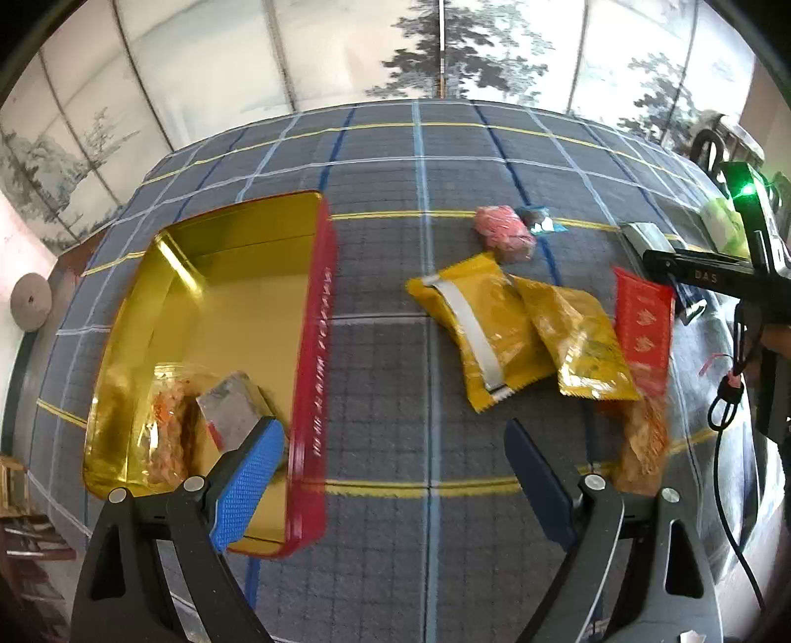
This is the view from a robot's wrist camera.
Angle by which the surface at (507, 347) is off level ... 10°
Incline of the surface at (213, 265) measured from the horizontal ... 5°
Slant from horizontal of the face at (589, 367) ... 21°
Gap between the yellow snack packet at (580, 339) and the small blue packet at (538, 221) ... 5 centimetres
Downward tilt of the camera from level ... 59°
